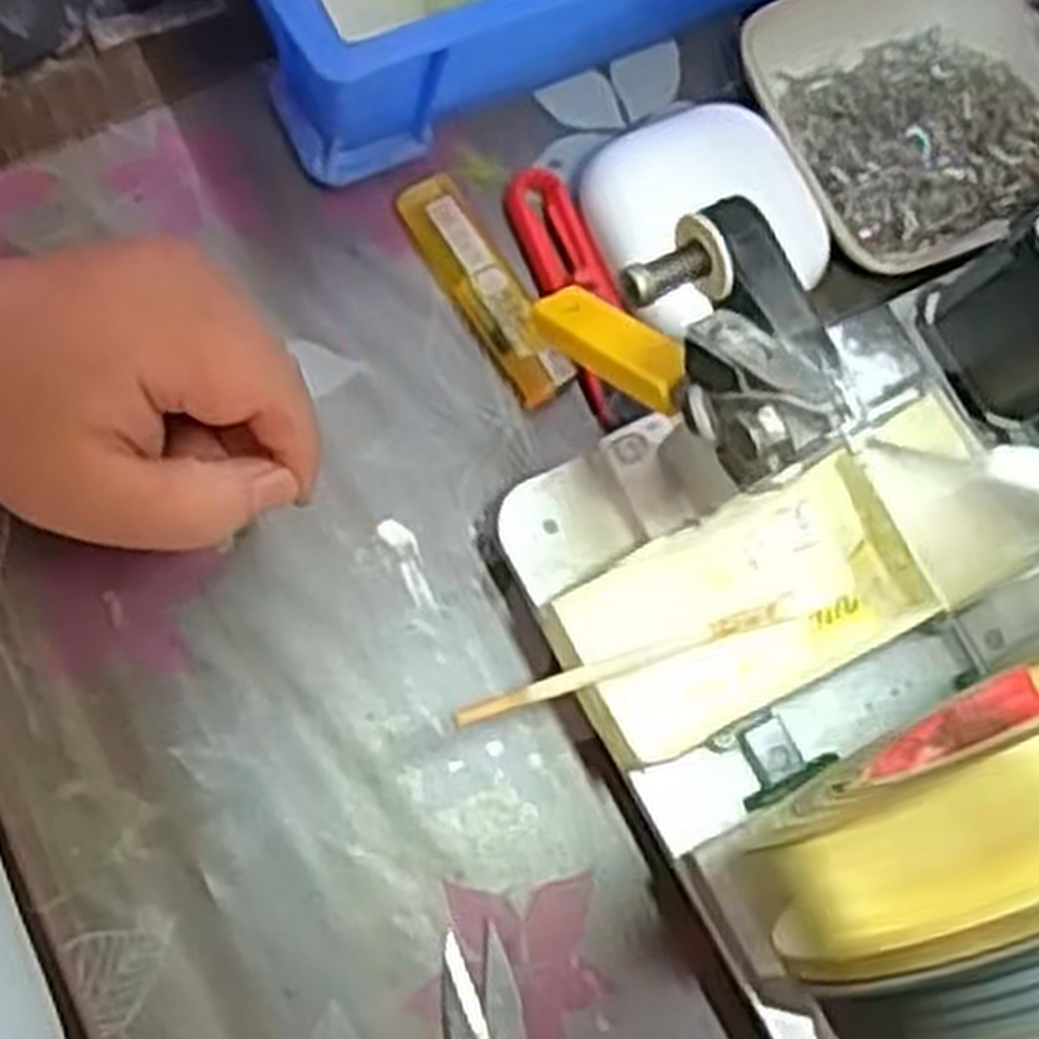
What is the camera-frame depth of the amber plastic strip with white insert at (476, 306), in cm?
43.3
